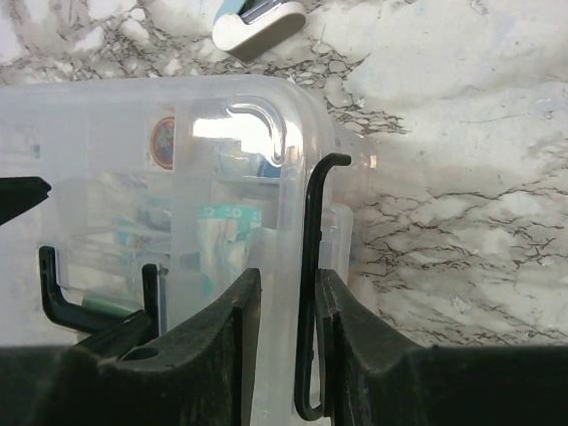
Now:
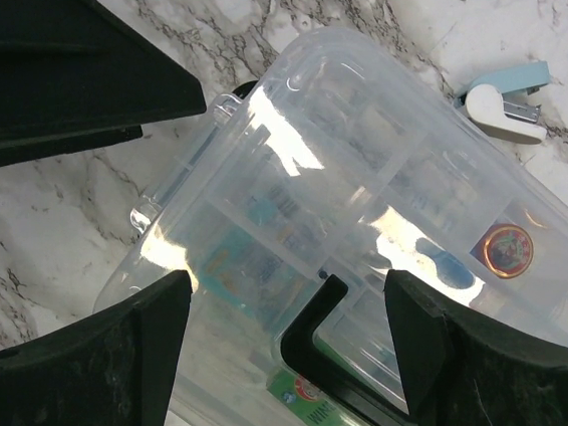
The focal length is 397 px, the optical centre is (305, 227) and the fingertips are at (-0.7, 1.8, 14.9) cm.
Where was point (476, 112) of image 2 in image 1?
[224, 43]
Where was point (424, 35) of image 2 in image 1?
[188, 23]
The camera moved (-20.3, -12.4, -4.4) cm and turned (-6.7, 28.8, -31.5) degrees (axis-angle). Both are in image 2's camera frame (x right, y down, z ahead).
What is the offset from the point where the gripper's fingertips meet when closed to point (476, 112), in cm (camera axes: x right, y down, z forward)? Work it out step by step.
Match in image 1: (224, 43)
Lens distortion: small
With the camera's turn undone = (224, 43) rotated by (6.7, -28.8, 31.5) degrees = (137, -141)
Disparity in x = 137 − 476 = -339 px
Pixels from centre = 137 − 305 = -168 px
Depth = (focal length × move right − pixels from centre × move ahead) / disparity = (397 × (-20.3) − (-168) × (-4.4)) / (-339) = (-8059.1 − 739.2) / (-339) = -8798.3 / (-339) = 26.0 cm
Right of the camera ≈ 11.3 cm
Down from the camera ≈ -7.7 cm
Offset = (right, down, depth) − fingertips = (11.3, -7.7, 26.0) − (-0.7, 1.8, 14.9) = (12.0, -9.5, 11.1) cm
If I closed now, would that point be between the fingertips? no
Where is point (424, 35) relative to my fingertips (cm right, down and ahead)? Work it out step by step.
Match in image 1: (188, 23)
Lens distortion: small
With the camera's turn undone = (188, 23) rotated by (6.7, -28.8, 31.5) degrees = (106, -208)
Disparity in x = 106 − 424 = -318 px
Pixels from centre = 106 − 305 = -199 px
Depth = (focal length × move right − pixels from centre × move ahead) / disparity = (397 × (-20.3) − (-199) × (-4.4)) / (-318) = (-8059.1 − 875.6) / (-318) = -8934.7 / (-318) = 28.1 cm
Right of the camera ≈ 8.5 cm
Down from the camera ≈ -13.8 cm
Offset = (right, down, depth) − fingertips = (8.5, -13.8, 28.1) − (-0.7, 1.8, 14.9) = (9.2, -15.6, 13.2) cm
If I closed now, would that point be between the fingertips? no
